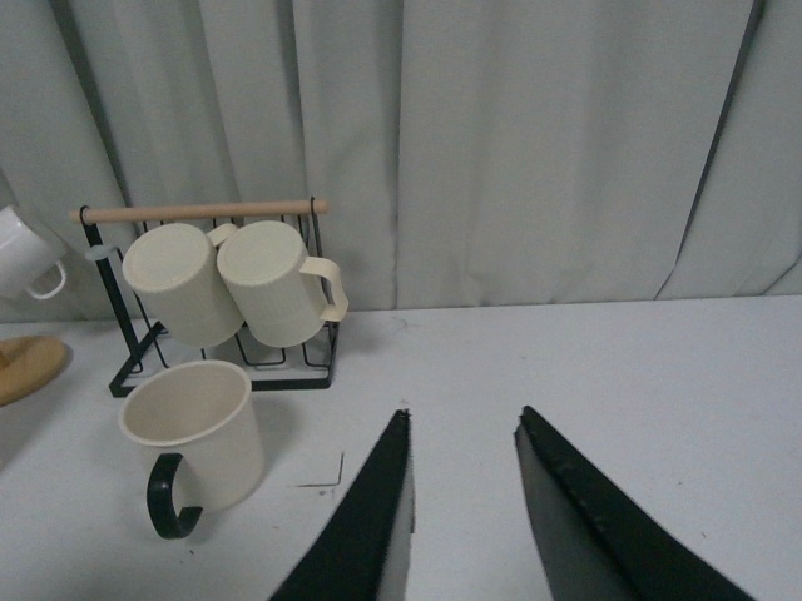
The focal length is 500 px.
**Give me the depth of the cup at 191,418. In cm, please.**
Estimated at 42.3 centimeters.

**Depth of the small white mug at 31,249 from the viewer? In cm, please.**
47.0 centimeters or so.

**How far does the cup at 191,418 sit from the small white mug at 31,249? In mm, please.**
233 millimeters or so.

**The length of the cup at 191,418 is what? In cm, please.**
Roughly 11.7 centimeters at its longest.

